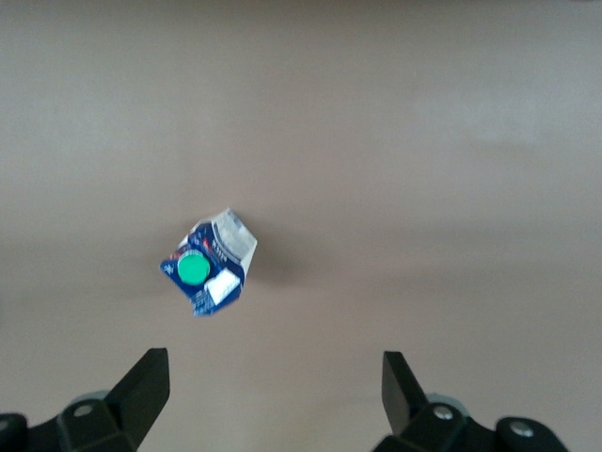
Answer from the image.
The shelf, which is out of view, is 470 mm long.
> How far forward is the carton at (x=209, y=262), measured from the fingertips along where the gripper points? No need to be exact.
23 centimetres
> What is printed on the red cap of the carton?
The cap is green, not red.
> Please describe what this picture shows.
A small blue and white carton with a green cap rests on a plain, pale surface, with two black gripper fingers visible at the bottom edge.
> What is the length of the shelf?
The shelf is 470 mm long.
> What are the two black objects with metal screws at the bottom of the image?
Gripper fingers
